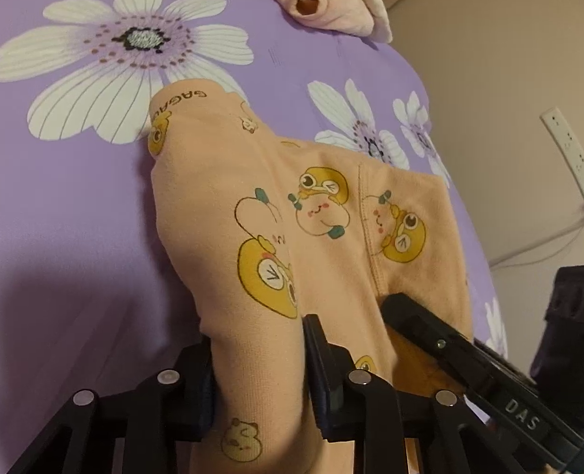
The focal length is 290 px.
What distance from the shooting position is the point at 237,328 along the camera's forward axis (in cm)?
8.5

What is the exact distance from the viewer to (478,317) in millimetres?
382

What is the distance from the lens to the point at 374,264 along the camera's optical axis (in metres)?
0.162

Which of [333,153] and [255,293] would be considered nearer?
[255,293]

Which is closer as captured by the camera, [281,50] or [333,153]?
[333,153]

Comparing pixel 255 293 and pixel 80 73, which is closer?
pixel 255 293

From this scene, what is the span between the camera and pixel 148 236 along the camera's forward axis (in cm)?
13.1

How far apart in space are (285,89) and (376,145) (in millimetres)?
149

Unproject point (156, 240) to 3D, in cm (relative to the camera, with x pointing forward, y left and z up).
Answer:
(13.4, 6.7, -0.1)

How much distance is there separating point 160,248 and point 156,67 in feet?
0.508

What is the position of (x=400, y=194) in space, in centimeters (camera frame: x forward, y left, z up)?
(16.9, -6.7, 2.7)

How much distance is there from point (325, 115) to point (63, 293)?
0.291 m

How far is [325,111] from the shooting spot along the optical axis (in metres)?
0.306

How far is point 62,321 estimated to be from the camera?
87mm

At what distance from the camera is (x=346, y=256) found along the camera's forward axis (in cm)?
15.8

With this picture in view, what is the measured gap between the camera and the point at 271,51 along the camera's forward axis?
0.289 metres
